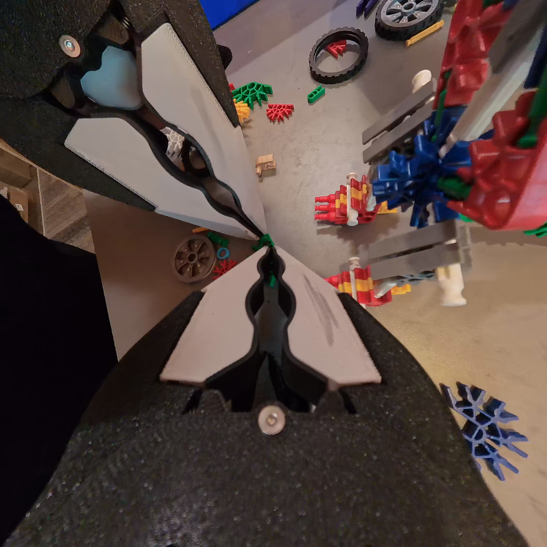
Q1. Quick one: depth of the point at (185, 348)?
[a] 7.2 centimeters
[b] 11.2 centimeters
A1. [a]

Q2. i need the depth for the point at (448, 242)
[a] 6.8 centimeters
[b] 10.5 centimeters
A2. [a]

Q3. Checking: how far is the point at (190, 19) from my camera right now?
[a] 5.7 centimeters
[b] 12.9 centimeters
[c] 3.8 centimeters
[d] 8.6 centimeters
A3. [d]

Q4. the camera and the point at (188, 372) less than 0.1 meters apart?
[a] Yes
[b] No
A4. [a]

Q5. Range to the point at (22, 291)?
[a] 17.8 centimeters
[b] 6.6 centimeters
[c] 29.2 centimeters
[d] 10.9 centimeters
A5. [a]

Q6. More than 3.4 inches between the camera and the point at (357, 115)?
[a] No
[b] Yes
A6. [b]

